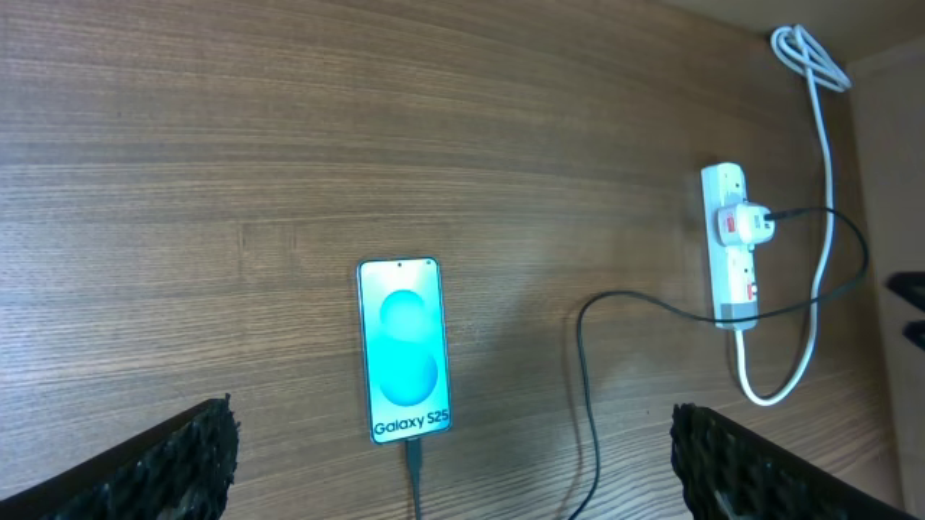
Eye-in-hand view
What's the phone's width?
About 0.068 m.
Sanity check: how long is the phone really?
About 0.144 m.
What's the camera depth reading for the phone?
About 0.384 m.
